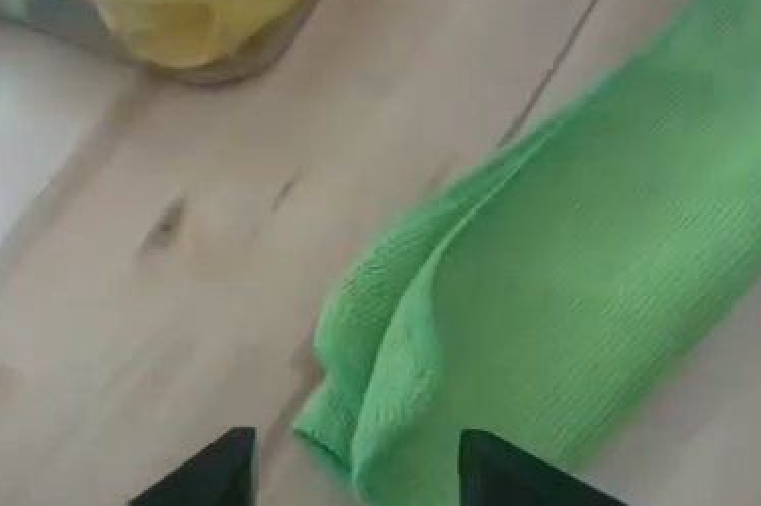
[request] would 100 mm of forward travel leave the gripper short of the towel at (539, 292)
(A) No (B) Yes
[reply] A
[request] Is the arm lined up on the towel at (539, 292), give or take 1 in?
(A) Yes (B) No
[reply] B
